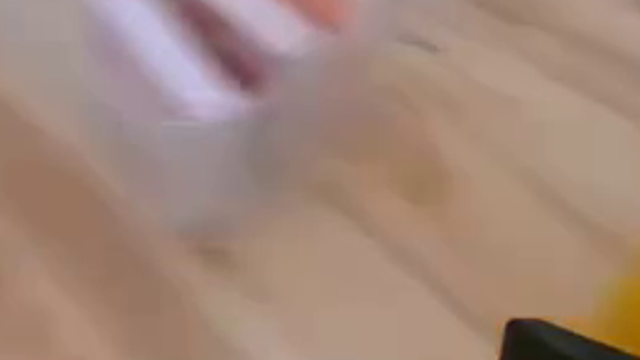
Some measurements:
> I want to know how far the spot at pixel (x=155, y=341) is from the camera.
0.295m
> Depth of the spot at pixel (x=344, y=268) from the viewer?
0.326m
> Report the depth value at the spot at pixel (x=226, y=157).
0.293m
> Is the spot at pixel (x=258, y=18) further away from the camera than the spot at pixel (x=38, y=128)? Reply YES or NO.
NO
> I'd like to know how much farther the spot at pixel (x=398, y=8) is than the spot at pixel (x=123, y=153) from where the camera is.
0.074m
